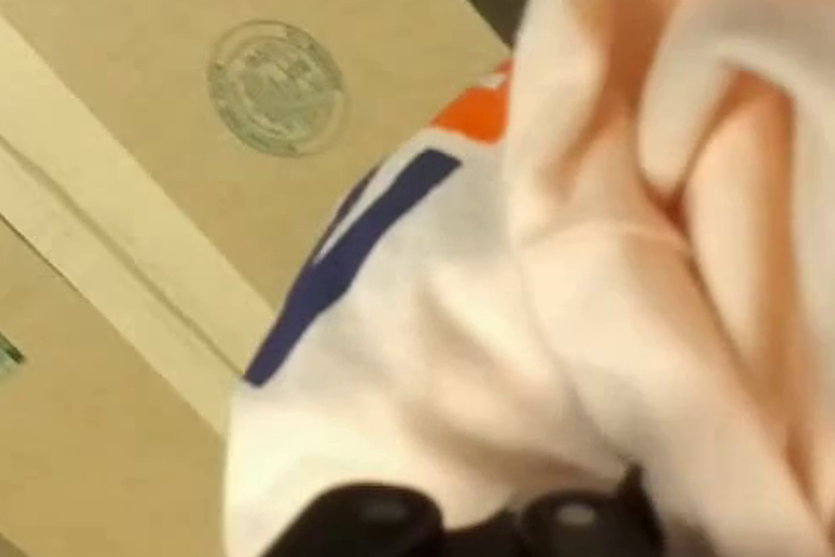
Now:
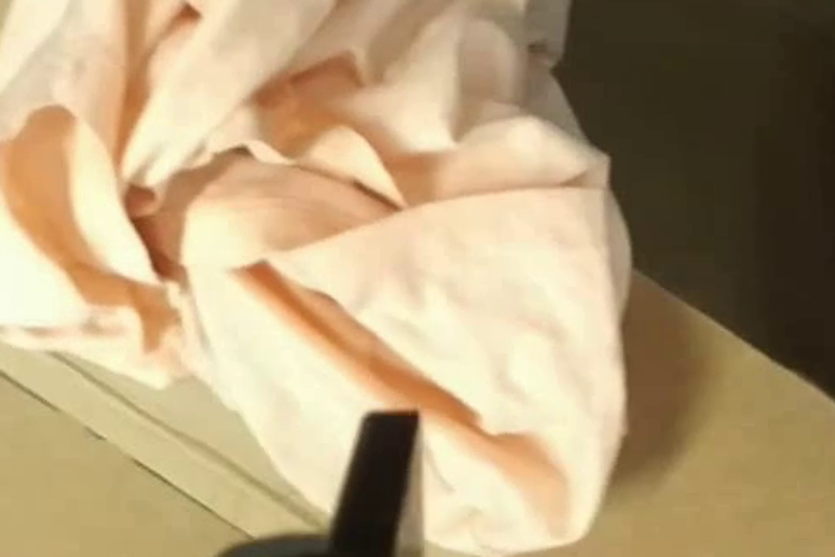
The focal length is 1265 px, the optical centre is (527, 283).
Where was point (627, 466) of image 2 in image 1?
hidden
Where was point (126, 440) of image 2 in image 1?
out of view
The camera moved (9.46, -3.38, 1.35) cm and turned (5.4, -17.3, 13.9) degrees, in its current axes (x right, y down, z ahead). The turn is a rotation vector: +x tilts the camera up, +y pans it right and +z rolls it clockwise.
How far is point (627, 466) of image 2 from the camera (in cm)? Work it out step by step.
Same point in image 1: hidden, so can't triangulate
Estimated depth ≈ 43.5 cm
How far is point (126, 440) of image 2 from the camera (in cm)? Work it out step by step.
Same point in image 1: out of view, so can't triangulate
Estimated depth ≈ 51.6 cm
